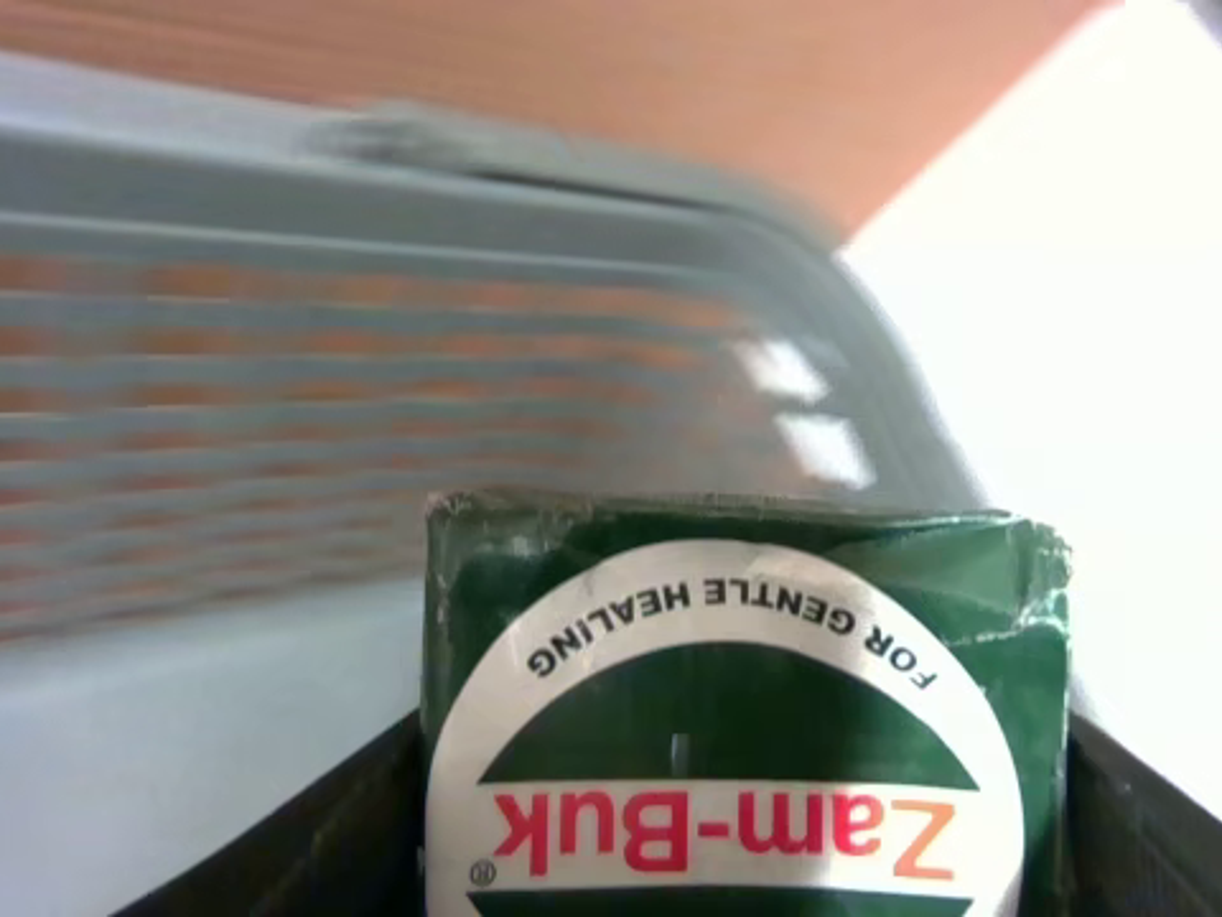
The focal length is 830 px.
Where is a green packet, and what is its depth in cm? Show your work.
Location: (744, 714)
Edge pixels: (423, 704), (1065, 704)
Apparent size = 1065 - 423 = 642 px
Actual size ~ 5.9 cm
Depth = focal length * actual size / apparent size = 830 * 5.9 / 642 = 7.6 cm
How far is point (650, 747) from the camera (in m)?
0.07
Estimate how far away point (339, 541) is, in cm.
31.6
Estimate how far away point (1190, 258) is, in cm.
48.1
